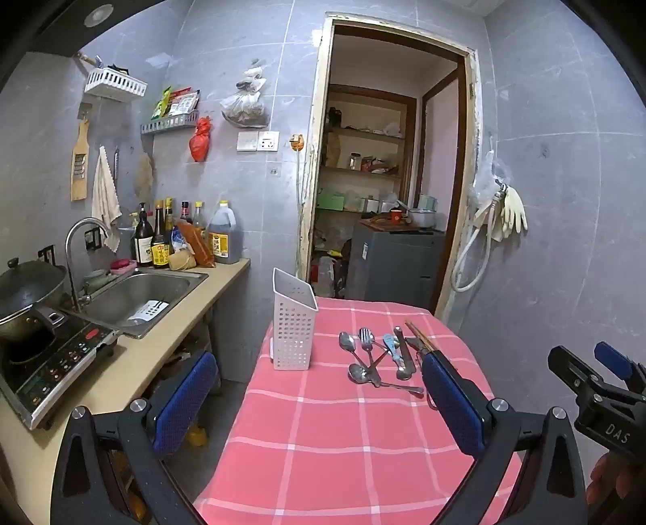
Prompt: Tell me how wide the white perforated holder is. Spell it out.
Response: seven centimetres

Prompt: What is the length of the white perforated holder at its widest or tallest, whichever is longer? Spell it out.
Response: nineteen centimetres

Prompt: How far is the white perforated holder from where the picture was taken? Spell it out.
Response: forty-two centimetres

